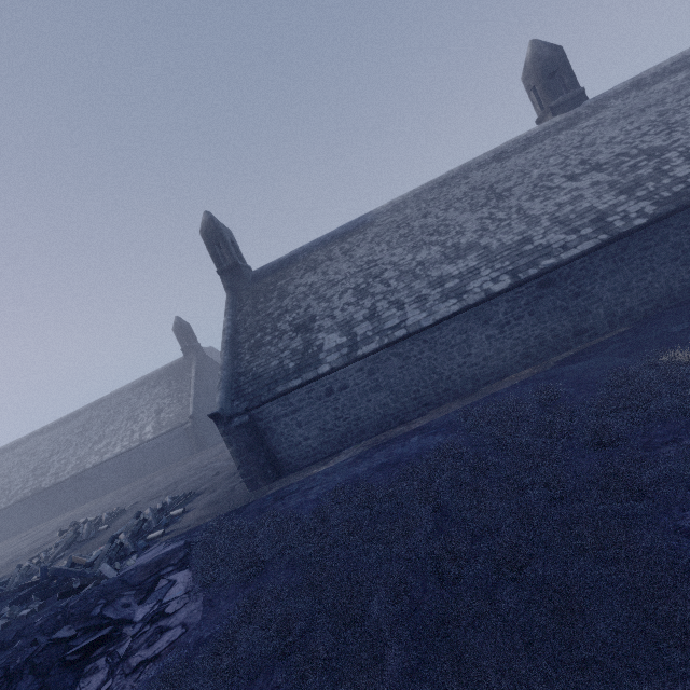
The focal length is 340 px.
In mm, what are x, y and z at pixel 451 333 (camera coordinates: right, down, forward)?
(3730, -398, 12117)

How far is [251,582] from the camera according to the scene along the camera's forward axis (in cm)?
705

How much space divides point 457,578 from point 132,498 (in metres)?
25.3

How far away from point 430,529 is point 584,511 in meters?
2.38

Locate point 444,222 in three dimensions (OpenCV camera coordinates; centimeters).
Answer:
(441, -542, 1527)

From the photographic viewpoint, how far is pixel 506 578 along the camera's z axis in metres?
4.36

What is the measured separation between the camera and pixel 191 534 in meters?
11.3

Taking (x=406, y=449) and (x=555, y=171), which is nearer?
(x=406, y=449)

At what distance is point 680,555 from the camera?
3.58m

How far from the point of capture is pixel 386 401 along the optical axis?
12.5m

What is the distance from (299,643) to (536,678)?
326cm

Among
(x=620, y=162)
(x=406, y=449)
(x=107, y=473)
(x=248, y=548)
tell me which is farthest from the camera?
(x=107, y=473)

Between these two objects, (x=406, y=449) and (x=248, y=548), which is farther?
(x=406, y=449)

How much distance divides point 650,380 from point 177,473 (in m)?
26.6

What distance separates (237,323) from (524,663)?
15.5 meters

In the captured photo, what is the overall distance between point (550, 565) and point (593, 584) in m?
0.40

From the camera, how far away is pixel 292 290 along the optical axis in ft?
54.0

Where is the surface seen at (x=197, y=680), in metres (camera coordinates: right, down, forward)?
(-2.06, 4.70, 4.83)

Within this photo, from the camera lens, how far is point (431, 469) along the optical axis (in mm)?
7602

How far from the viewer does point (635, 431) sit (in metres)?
5.92

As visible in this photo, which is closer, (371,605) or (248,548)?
(371,605)

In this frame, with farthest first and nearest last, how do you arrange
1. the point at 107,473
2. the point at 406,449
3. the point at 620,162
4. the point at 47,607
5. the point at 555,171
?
the point at 107,473 > the point at 555,171 > the point at 620,162 > the point at 47,607 > the point at 406,449

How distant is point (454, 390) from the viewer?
1225cm
